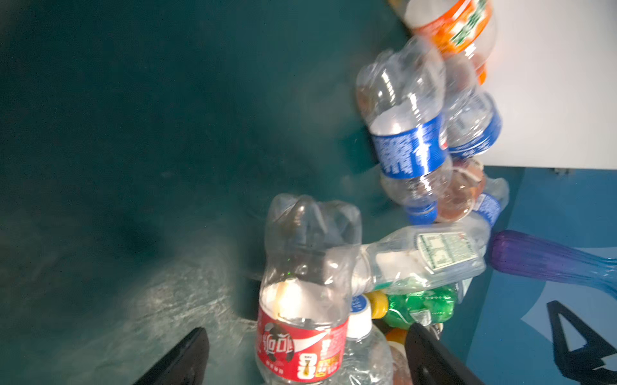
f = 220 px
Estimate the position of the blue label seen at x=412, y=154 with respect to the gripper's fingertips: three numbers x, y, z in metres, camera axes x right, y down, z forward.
(0.085, -0.087, 0.076)

